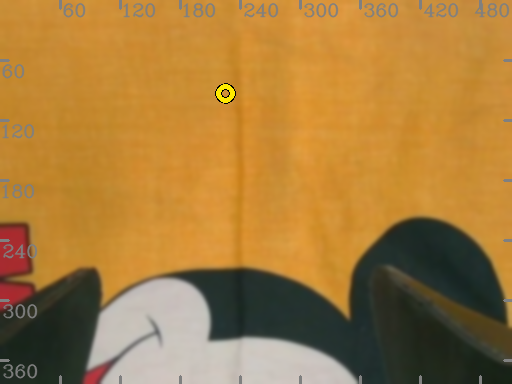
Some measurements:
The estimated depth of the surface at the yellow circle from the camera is 32.7 centimeters.
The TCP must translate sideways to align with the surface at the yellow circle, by 0.7 centimeters to the left.
